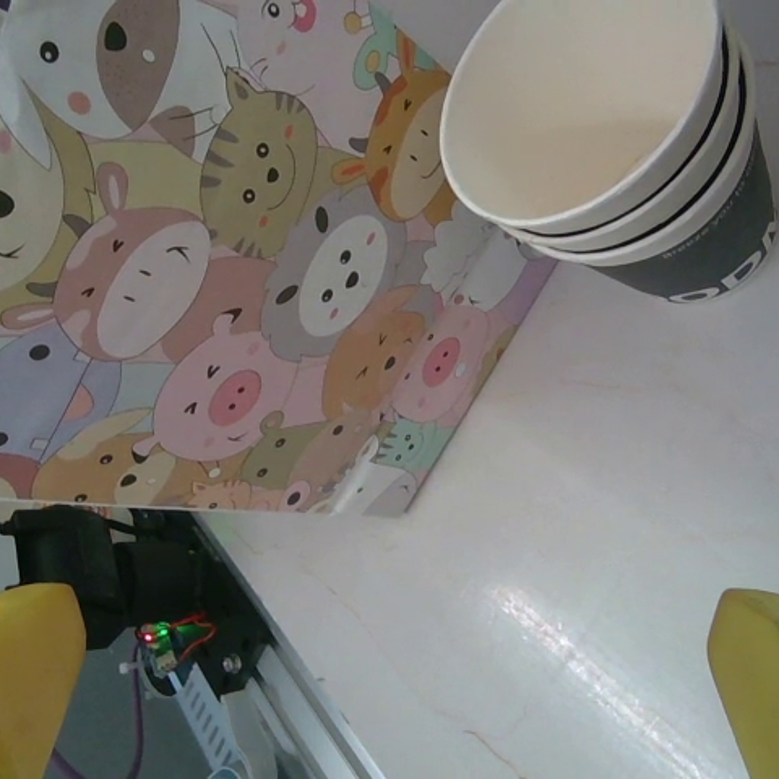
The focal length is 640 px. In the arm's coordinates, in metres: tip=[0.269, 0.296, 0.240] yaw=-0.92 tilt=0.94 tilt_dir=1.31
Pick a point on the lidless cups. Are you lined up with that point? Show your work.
Lidless cups: pixel (602, 130)
Going straight down, the gripper lands at: (747, 567)
Error right in the image ≈ -0.013 m
Error up in the image ≈ 0.162 m
Image right, in the arm's axes = (cos(yaw), sin(yaw)) = (cos(-0.92), sin(-0.92)) = (0.606, -0.796)
Image up, in the arm's axes = (-sin(yaw), cos(yaw)) = (0.796, 0.606)
Move = error right * image right + error up * image up = -0.013 * (0.606, -0.796) + 0.162 * (0.796, 0.606) = (0.121, 0.109) m
Goal = tip + move = (0.269, 0.296) + (0.121, 0.109) = (0.390, 0.405) m
Distance to move = sqrt(0.121^2 + 0.109^2) = 0.163 m
Lined up (within 0.02 m)? 0.163 >= 0.02, so no
